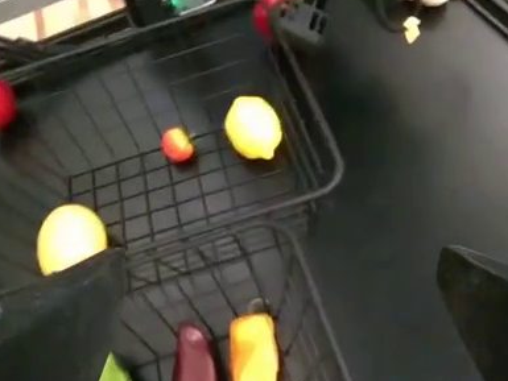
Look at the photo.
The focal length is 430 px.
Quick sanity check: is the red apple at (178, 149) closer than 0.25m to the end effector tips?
Nope

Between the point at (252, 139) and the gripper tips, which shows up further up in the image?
The point at (252, 139)

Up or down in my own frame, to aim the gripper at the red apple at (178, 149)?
Down

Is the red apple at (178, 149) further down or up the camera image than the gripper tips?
Up

